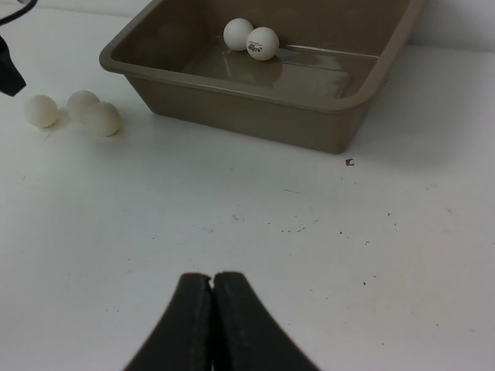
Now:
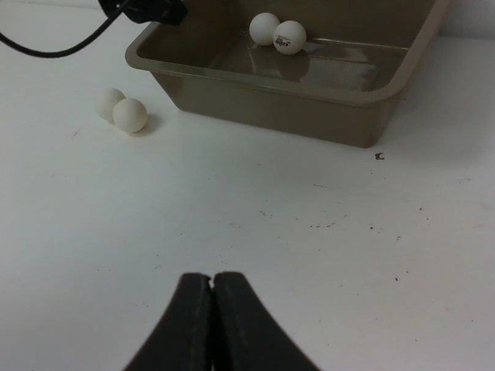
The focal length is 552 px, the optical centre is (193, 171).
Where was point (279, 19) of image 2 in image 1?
[253, 25]
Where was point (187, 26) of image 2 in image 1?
[161, 30]
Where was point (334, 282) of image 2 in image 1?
[304, 286]
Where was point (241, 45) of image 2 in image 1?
[216, 50]
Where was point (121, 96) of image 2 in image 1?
[95, 99]
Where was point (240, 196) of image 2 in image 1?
[213, 200]
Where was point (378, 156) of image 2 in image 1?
[348, 162]
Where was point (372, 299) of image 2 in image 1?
[341, 304]
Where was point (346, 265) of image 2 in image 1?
[316, 269]
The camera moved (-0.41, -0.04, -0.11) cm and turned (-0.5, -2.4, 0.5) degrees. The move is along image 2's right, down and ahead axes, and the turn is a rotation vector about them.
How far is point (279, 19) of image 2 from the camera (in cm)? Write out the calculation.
Same point in image 1: (253, 25)
Lens distortion: small
With the camera's turn undone = (253, 25) rotated by (0.5, 2.4, -0.5) degrees = (275, 18)
Shift in x = 275 - 279 = -4 px, too small to triangulate
Depth ~ 71.3 cm
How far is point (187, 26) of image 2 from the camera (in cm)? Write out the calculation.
Same point in image 1: (161, 30)
Lens distortion: small
With the camera's turn undone = (161, 30) rotated by (0.5, 2.4, -0.5) degrees = (183, 25)
Shift in x = 183 - 187 = -4 px, too small to triangulate
Depth ~ 68.2 cm
